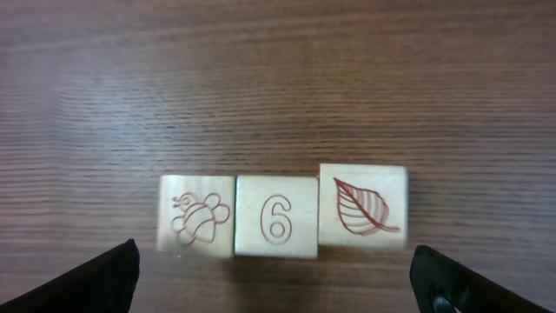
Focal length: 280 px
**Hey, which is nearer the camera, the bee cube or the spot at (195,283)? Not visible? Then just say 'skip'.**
The bee cube.

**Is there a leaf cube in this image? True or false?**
True.

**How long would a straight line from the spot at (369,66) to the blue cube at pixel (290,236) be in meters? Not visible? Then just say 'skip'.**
skip

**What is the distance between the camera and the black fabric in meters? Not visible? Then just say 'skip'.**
skip

